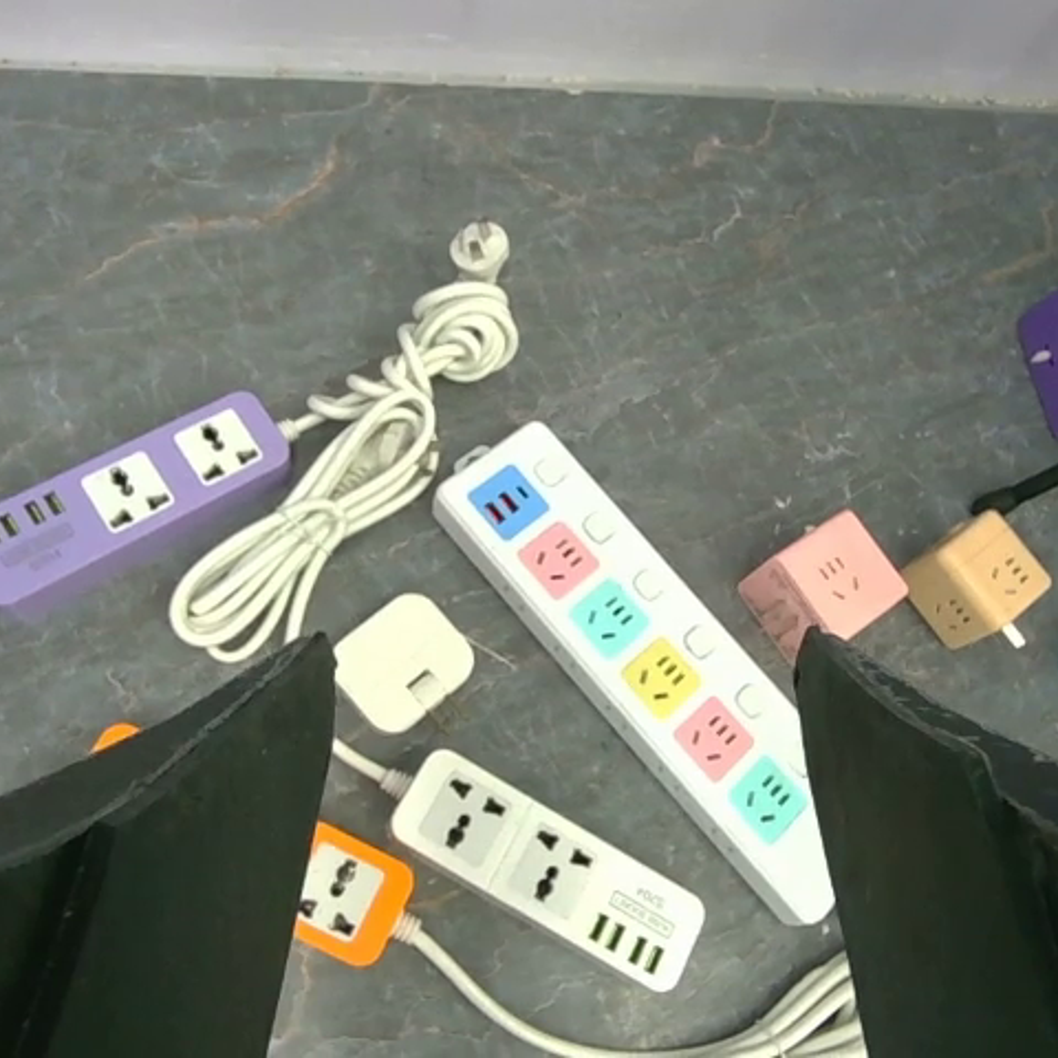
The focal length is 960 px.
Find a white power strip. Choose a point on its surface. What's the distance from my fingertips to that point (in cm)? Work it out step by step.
Where the fingertips would meet: pixel (566, 650), depth ≈ 14.9 cm
White power strip: pixel (704, 717), depth ≈ 50.5 cm
Forward = object depth − fingertip depth = 50.5 − 14.9 = 35.6 cm
Right of the fingertips ≈ 6.8 cm
Down from the fingertips ≈ 7.9 cm
Total distance = √(forward² + right² + down²) = √(35.6² + 6.8² + 7.9²) = 37.1 cm
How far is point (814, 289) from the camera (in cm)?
67.2
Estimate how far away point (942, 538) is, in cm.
56.8
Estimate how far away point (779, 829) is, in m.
0.494
